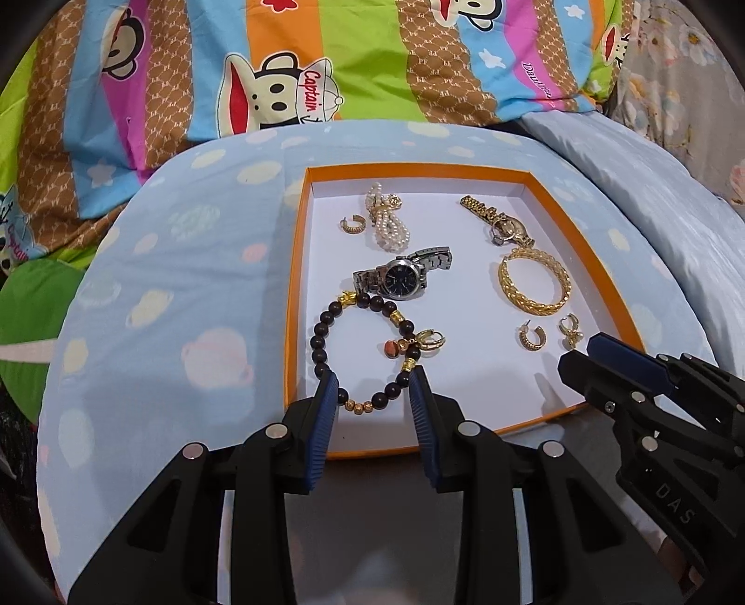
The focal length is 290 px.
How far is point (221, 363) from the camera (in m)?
0.144
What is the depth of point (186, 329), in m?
0.156
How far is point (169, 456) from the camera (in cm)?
10.8
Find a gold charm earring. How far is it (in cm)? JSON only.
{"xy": [526, 343], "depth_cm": 15.4}
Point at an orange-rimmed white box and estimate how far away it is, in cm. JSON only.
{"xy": [508, 387], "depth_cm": 13.9}
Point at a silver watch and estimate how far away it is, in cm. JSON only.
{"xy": [396, 280], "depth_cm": 16.5}
